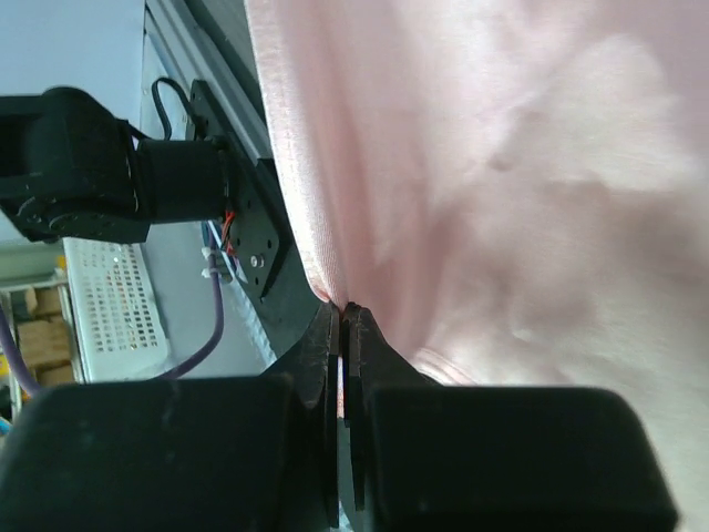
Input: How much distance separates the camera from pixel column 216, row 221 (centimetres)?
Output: ~35.7 cm.
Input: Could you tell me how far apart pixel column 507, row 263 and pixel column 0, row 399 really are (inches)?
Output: ~146.9 in.
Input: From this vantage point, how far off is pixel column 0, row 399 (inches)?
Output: ~112.6 in.
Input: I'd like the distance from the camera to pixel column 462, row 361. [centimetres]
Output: ~19.7 cm.
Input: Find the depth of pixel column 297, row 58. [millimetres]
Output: ~192 mm.
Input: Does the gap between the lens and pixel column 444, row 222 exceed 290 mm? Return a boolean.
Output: False
